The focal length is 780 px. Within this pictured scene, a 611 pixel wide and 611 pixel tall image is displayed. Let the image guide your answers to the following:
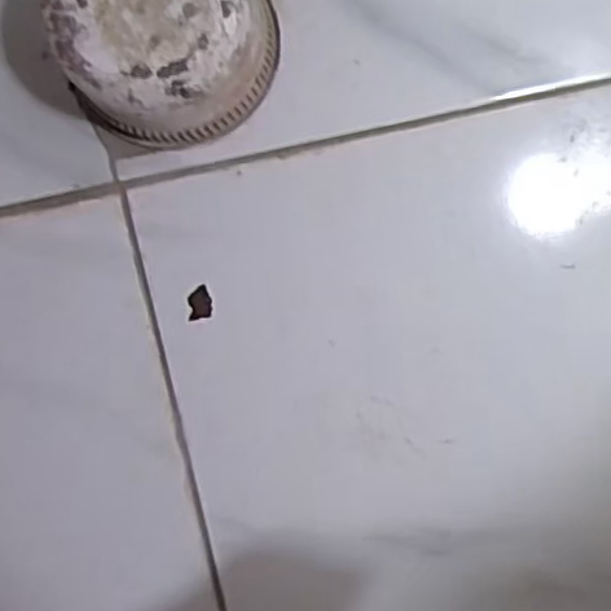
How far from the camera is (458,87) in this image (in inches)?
14.27

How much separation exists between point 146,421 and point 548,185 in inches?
8.65

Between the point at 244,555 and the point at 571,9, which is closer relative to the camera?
the point at 571,9

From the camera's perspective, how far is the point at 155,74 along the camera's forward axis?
0.288m

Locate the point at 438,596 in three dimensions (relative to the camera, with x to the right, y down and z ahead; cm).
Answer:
(6.7, 14.0, 39.7)

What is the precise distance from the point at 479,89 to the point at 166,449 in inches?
8.86

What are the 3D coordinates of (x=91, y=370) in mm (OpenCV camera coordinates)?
(-95, 27, 383)

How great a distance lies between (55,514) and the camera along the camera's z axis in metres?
0.397

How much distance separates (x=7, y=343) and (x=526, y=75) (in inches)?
10.75

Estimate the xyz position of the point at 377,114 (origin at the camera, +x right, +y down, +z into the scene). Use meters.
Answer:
(0.035, -0.092, 0.367)

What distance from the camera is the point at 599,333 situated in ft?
1.248

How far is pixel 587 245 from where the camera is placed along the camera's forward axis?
1.224 feet

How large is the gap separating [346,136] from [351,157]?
1.1cm

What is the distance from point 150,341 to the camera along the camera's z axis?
0.380 metres

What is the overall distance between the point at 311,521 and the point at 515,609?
4.47 inches

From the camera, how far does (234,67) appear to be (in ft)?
0.973

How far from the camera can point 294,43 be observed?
1.178ft

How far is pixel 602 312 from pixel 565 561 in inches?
4.97

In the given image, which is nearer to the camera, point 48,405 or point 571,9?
point 571,9

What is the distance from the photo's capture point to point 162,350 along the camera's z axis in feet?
1.252
